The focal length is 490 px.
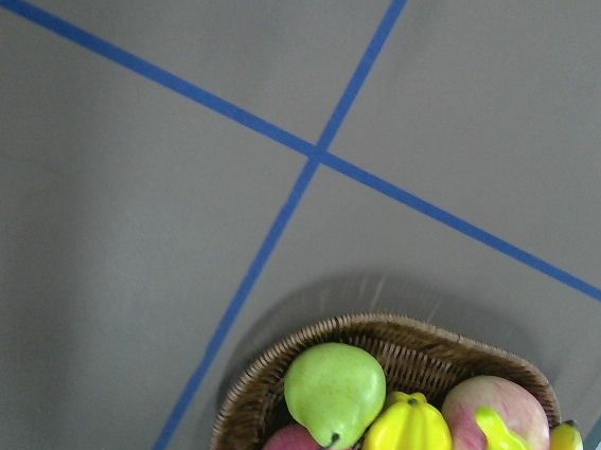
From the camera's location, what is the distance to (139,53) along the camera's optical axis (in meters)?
0.325

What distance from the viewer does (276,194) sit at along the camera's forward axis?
1.212 ft

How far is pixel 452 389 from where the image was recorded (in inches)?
16.83

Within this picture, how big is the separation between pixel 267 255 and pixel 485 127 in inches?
8.00

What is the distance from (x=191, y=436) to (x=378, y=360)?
0.168 meters

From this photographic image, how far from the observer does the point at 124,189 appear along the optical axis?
346 mm

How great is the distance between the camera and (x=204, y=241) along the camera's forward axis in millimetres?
368

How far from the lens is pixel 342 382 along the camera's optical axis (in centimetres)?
35.6

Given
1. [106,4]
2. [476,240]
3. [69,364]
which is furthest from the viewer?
[476,240]

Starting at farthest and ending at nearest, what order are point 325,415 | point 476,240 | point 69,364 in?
1. point 476,240
2. point 69,364
3. point 325,415

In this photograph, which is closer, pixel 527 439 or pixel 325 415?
pixel 325 415

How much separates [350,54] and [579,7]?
193mm

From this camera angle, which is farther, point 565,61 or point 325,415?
point 565,61

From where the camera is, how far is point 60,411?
380 millimetres

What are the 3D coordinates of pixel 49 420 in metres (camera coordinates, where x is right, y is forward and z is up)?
(-0.193, 0.380, -0.151)

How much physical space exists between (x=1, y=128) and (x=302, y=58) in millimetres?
207

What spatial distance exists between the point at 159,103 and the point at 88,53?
53 mm

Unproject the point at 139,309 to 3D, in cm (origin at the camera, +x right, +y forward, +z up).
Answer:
(-12.1, 37.1, -6.4)

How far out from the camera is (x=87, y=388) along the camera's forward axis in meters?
0.379

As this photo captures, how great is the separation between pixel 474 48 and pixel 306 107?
139 mm

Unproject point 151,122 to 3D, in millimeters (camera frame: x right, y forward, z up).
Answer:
(-103, 338, 71)

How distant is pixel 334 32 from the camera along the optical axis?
347mm

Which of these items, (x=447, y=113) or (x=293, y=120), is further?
(x=447, y=113)
